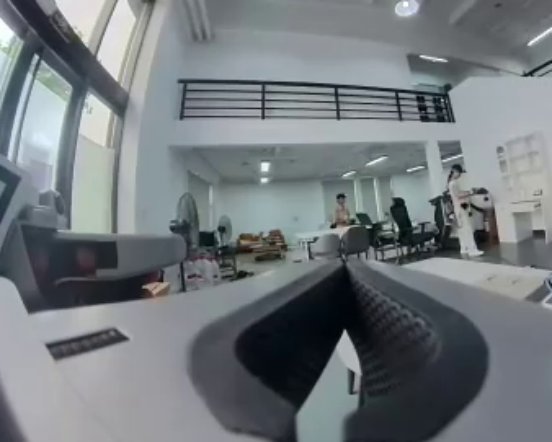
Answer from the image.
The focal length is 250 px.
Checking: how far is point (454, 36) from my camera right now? 427.0 cm.
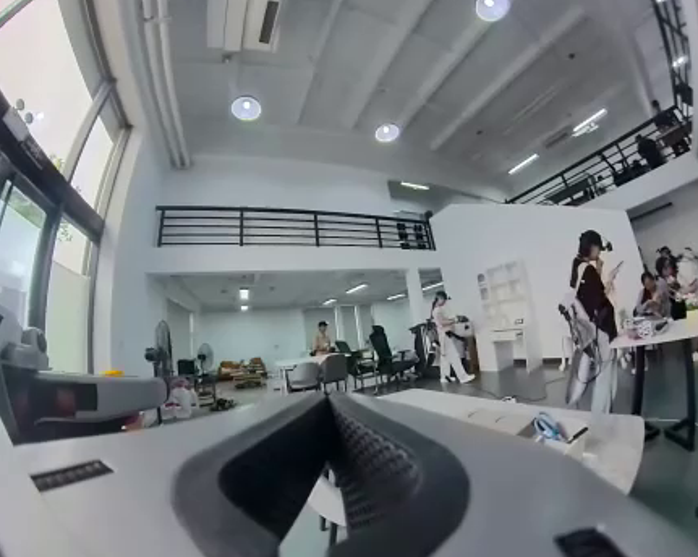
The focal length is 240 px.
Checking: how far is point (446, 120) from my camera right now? 548.2 cm.
